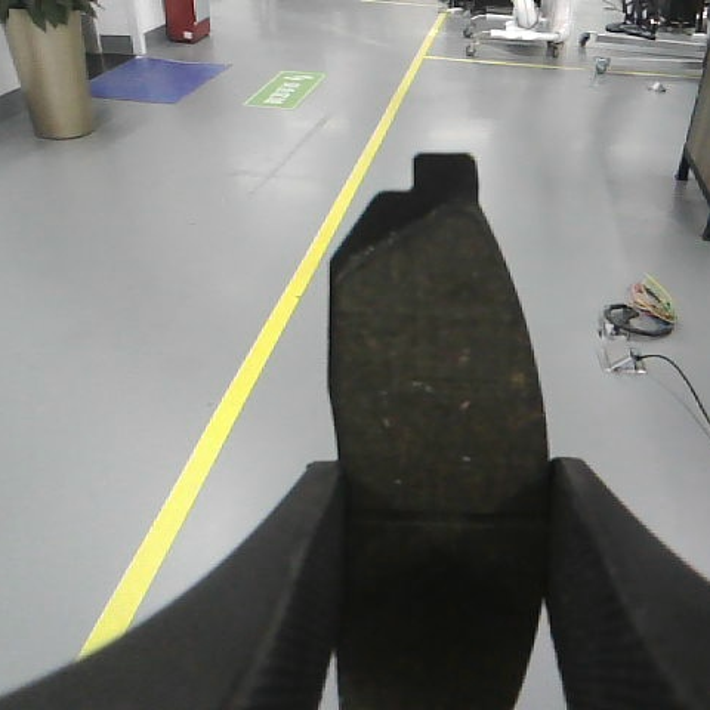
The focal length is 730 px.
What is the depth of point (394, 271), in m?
0.12
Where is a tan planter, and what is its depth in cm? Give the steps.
Position in the image: (48, 58)
Edge pixels: (43, 31), (57, 138)
Size in the image = √((57 - 43)² + (138 - 31)²) = 108 px
True size ≈ 43.6 cm
Depth = focal length × true size / size in the image = 730 × 43.6 / 108 = 294.7 cm
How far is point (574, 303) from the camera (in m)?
2.23
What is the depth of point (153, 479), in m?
1.51
